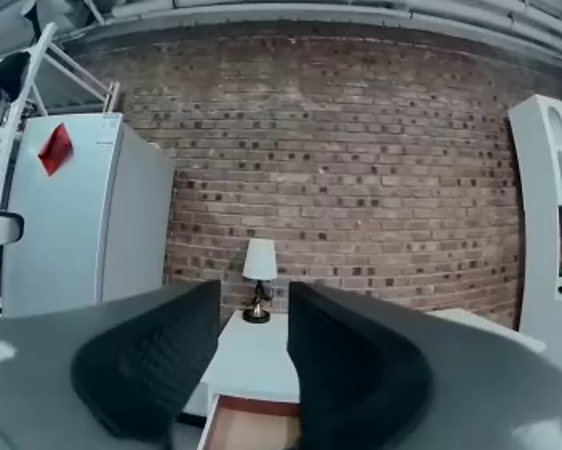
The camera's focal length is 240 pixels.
Q: What depth would a depth sensor at the camera report for the spot at pixel (460, 237)?
A) 125 centimeters
B) 254 centimeters
A: A
Q: What distance separates the spot at pixel (341, 84) from the camera?
A) 476 centimeters
B) 242 centimeters
C) 123 centimeters
A: C
Q: distance camera the spot at pixel (402, 298)
A) 125 centimeters
B) 64 centimeters
A: A
Q: What's the depth of the spot at pixel (375, 151) in this frame?
A) 124 centimeters
B) 59 centimeters
C) 258 centimeters
A: A
Q: From the camera, how far is the spot at pixel (196, 55)?
A) 58 centimeters
B) 548 centimeters
C) 259 centimeters
D) 122 centimeters
A: D
Q: What's the range from the camera to the spot at pixel (340, 79)?
A) 218 centimeters
B) 123 centimeters
A: B
